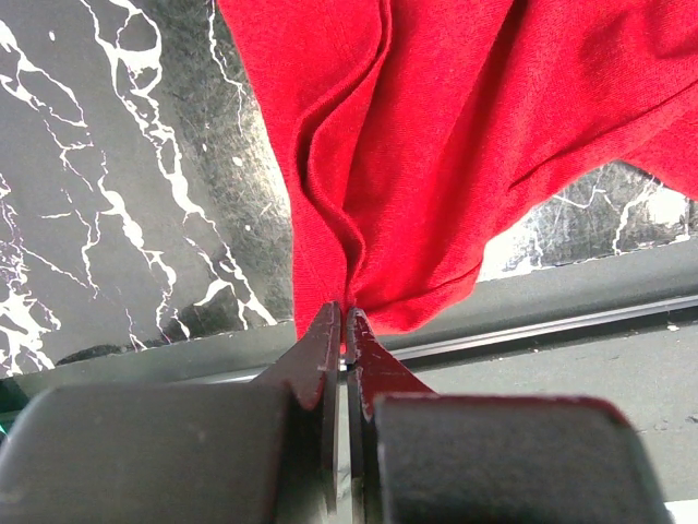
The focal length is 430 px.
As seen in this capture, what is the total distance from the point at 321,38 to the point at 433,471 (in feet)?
0.504

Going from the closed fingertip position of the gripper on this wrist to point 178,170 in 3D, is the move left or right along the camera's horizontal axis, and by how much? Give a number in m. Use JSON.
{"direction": "left", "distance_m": 0.074}

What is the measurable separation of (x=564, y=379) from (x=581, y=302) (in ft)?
0.136

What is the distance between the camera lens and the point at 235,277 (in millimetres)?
208

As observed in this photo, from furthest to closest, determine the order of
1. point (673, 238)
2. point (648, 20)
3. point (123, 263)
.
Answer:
1. point (123, 263)
2. point (673, 238)
3. point (648, 20)

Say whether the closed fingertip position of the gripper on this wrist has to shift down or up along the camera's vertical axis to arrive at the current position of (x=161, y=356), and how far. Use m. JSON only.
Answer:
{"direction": "down", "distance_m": 0.033}

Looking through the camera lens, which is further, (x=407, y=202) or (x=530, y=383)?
(x=530, y=383)

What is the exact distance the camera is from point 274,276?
206 mm

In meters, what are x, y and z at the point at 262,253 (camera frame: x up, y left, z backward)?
(0.006, 0.042, -0.201)

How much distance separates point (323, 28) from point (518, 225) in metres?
0.112

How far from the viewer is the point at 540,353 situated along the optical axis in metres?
0.211

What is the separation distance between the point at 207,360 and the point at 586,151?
21.8 cm

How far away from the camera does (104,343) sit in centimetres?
23.3

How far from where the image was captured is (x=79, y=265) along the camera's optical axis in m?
0.212

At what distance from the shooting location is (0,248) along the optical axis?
21.2 cm

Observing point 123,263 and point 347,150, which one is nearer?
point 347,150

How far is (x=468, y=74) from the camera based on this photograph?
0.149 meters

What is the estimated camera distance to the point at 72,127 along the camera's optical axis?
183 millimetres

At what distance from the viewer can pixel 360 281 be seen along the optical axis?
17.4 centimetres

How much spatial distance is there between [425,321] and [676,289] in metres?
0.120

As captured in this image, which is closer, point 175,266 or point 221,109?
point 221,109

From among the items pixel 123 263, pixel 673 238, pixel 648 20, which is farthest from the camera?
pixel 123 263

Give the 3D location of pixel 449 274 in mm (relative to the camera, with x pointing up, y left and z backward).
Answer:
(-3, -41, -175)

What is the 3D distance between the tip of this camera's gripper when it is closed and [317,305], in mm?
26

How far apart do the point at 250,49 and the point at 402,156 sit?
0.225 feet

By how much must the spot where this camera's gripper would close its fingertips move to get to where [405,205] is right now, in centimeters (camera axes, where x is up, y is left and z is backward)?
(4.3, -2.3, -1.6)

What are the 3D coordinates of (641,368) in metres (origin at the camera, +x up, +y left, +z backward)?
(-0.051, -0.144, -0.208)
